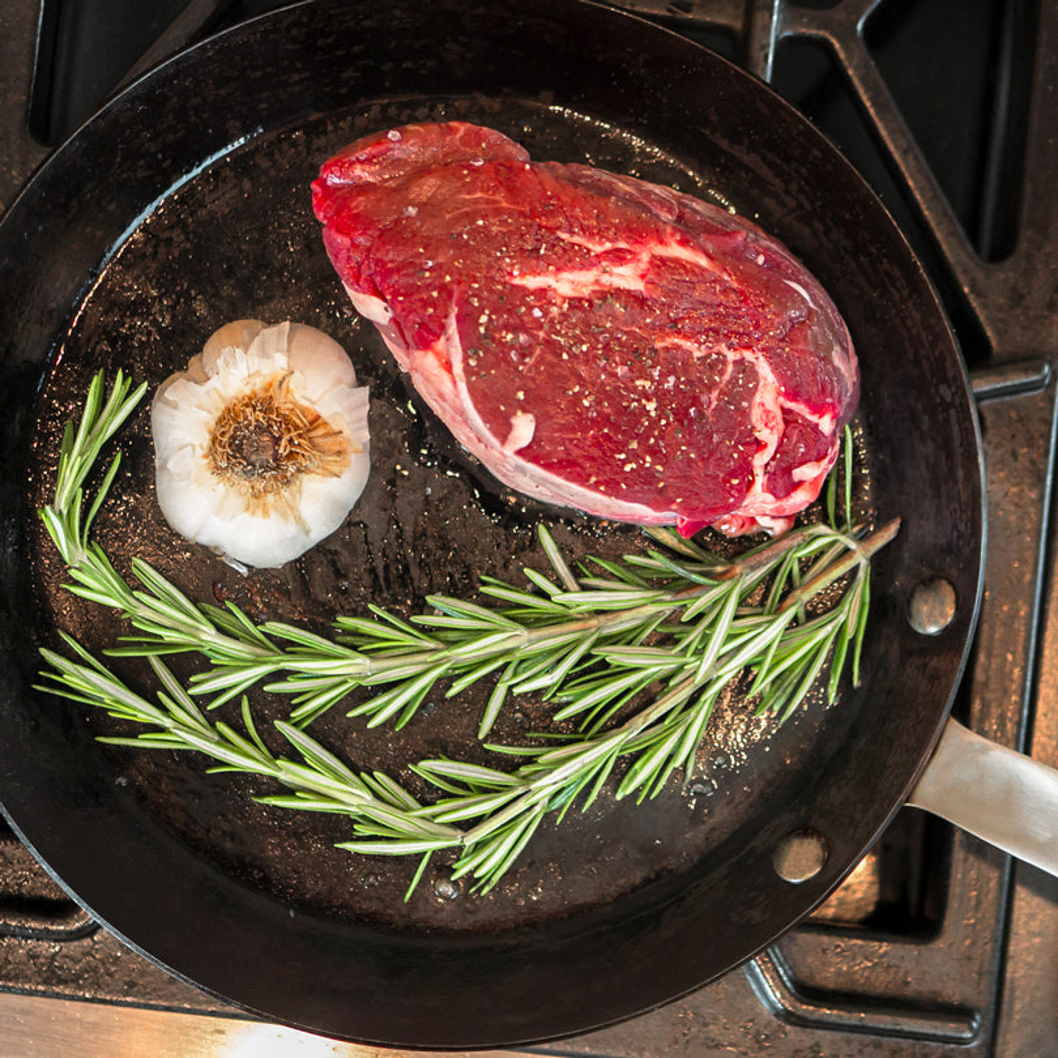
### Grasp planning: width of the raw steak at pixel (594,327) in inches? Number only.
3.5

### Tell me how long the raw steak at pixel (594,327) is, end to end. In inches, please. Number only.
6.1

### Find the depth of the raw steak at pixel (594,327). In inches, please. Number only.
14.0

